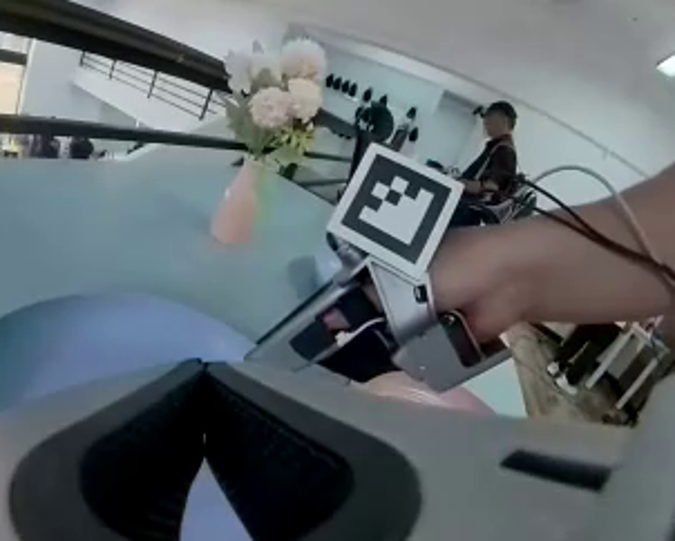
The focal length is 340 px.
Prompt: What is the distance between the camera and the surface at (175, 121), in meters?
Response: 4.876 m.

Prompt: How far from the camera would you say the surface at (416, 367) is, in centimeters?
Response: 25.1 cm.

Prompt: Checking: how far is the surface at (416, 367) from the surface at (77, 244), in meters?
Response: 0.341 m.

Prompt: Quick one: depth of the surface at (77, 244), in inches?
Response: 11.3 in.

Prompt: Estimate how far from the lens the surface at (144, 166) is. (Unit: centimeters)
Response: 57.5 cm.

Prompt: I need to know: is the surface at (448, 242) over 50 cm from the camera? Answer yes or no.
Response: No.

